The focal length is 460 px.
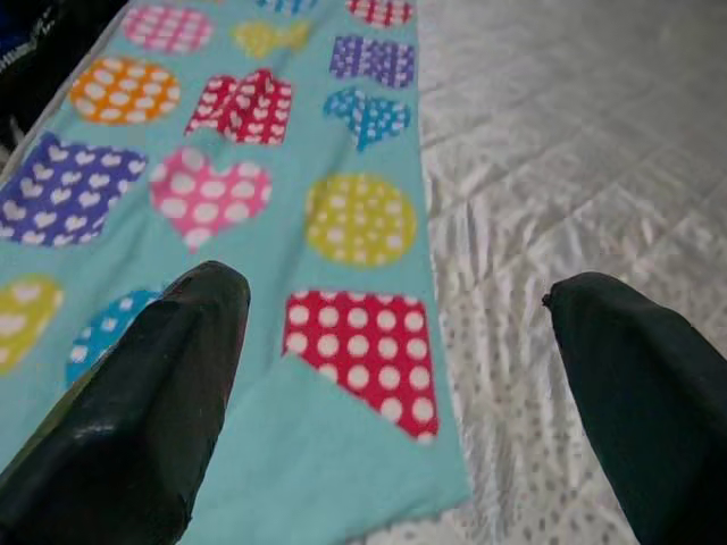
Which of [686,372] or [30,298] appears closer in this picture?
[686,372]

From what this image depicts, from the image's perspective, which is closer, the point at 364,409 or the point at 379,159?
the point at 364,409

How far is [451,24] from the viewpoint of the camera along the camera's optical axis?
1.957 feet

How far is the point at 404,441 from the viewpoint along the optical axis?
0.850 ft

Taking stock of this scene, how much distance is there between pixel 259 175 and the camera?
0.362 metres

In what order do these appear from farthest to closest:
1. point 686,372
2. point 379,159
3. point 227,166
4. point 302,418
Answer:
1. point 379,159
2. point 227,166
3. point 302,418
4. point 686,372

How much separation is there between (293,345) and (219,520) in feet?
0.326

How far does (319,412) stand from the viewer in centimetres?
25.9

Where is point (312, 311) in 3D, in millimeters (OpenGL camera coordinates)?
(-35, -26, -298)

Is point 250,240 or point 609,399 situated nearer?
point 609,399

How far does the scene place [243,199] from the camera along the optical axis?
0.345 metres

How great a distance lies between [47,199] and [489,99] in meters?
0.422

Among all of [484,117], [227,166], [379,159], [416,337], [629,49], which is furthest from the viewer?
[629,49]

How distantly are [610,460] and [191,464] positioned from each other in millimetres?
70

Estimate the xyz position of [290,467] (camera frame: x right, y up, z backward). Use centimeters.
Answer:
(-4.0, -10.1, -23.7)

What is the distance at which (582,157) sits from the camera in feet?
1.530

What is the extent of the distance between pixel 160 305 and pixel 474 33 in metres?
0.628

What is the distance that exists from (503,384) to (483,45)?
1.497 feet

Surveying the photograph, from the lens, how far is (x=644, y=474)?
0.233ft

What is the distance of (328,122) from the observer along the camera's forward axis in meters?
0.419

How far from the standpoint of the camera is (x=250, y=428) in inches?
9.68

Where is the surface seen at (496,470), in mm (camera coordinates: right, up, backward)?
(73, -113, -262)

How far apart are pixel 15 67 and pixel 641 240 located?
864 millimetres
